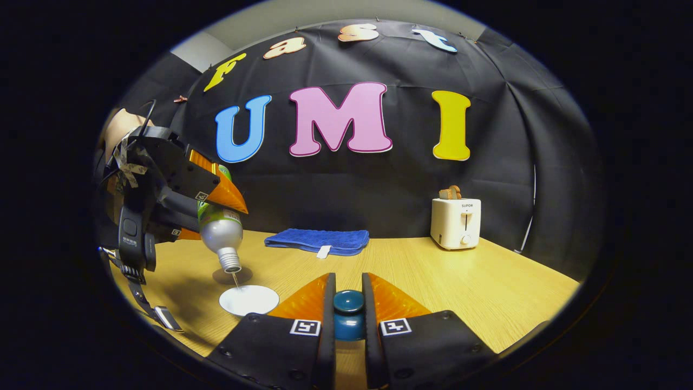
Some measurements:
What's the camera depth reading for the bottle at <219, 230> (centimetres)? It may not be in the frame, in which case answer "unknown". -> 19.6
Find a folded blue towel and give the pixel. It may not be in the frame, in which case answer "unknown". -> <317, 240>
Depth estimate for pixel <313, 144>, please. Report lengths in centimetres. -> 64.4
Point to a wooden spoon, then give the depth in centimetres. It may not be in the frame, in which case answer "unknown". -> unknown
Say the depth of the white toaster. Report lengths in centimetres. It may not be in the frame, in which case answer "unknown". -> 42.1
